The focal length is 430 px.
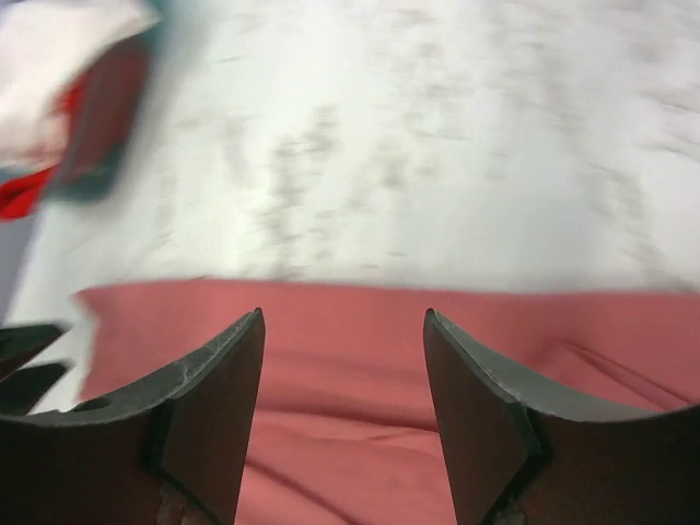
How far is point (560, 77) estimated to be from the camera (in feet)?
0.879

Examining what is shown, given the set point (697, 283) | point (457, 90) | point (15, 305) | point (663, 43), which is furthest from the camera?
point (15, 305)

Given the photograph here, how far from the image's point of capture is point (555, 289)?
0.815 feet

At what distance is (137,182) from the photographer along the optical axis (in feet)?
1.538

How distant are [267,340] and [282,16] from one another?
11.86 inches

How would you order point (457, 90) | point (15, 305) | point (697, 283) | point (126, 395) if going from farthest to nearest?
point (15, 305) → point (457, 90) → point (697, 283) → point (126, 395)

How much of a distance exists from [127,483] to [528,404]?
64 millimetres

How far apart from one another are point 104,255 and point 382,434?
373 millimetres

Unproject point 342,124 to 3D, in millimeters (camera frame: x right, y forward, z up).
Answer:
(-4, 345, 113)

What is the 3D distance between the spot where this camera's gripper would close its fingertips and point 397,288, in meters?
0.152

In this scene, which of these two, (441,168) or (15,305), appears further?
(15,305)

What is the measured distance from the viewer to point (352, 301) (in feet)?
1.023

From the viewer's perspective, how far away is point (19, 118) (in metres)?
0.414

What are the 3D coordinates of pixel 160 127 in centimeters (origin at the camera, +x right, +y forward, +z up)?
(-20.6, 46.6, 14.9)

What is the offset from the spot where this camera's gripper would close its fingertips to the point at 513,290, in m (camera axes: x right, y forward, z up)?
(0.103, 0.111, 0.004)

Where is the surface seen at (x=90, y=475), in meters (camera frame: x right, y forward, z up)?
(-0.033, 0.054, -0.027)

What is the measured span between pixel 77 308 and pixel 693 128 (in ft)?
1.872

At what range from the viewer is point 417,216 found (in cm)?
29.9

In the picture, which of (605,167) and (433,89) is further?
(433,89)

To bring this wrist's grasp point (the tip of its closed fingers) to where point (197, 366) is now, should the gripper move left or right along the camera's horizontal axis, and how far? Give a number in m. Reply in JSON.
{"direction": "left", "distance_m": 0.032}

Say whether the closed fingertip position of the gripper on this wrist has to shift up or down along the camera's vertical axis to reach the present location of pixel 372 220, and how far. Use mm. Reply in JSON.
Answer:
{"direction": "up", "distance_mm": 52}

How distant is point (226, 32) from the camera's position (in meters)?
0.439

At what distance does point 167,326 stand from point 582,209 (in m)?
0.356

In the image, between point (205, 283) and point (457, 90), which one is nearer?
point (457, 90)

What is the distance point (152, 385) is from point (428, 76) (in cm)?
29.8

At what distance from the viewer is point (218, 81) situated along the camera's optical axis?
1.414 feet

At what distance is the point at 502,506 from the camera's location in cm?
7.6
